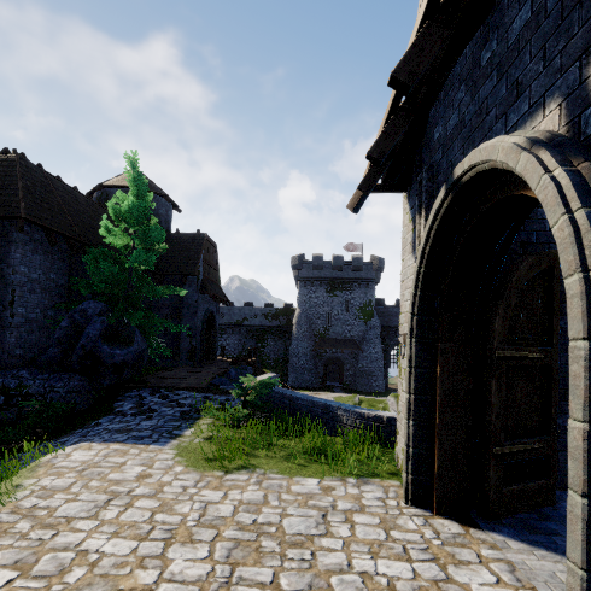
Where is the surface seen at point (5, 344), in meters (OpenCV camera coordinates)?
(-10.19, 1.74, 12.98)

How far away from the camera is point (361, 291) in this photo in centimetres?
5045

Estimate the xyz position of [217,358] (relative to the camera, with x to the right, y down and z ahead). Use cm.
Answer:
(-652, 536, 3148)

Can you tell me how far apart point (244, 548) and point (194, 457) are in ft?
10.0

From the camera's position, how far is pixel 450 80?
5.08 metres

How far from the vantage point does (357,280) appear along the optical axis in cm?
5022

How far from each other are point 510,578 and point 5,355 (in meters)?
15.4

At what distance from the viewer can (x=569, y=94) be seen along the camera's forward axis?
270 cm

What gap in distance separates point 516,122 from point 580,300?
6.54 ft

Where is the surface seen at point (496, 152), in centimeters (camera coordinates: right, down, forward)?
(151, -107, 309)

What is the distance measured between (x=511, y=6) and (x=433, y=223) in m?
1.96

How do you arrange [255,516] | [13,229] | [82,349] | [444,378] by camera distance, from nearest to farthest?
[255,516] → [444,378] → [82,349] → [13,229]

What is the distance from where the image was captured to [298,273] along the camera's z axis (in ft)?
165

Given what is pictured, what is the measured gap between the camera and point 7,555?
11.3 feet

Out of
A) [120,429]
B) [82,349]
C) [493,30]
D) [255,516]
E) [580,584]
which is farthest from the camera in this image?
[82,349]

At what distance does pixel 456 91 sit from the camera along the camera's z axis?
15.9 ft

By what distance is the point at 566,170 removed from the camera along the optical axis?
2369mm

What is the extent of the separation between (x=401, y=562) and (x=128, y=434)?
623 cm

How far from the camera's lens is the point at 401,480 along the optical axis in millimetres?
5974

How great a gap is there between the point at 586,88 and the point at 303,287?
48.2m

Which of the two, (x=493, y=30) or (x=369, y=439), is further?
(x=369, y=439)

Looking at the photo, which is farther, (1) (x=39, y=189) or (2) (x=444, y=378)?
(1) (x=39, y=189)

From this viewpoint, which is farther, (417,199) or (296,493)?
(417,199)
